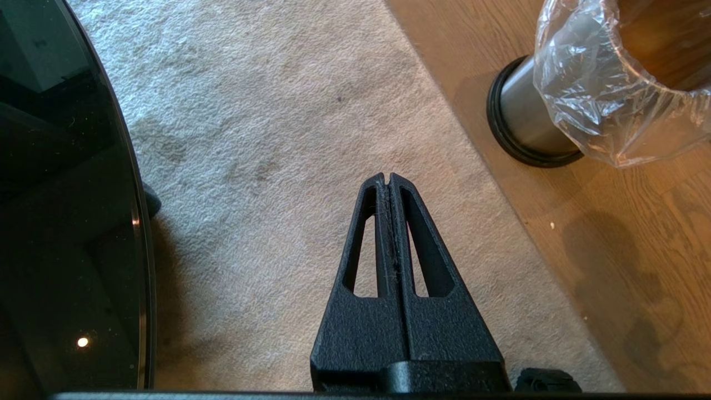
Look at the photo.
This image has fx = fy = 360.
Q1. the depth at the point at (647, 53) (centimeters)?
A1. 52.9 centimeters

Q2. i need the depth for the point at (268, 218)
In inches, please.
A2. 26.9 inches

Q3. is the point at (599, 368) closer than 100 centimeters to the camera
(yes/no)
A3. Yes

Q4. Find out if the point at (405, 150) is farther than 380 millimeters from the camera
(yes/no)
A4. Yes

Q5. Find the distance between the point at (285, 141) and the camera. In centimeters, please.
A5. 70.4 centimeters

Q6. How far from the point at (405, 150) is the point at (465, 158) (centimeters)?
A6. 11.9 centimeters

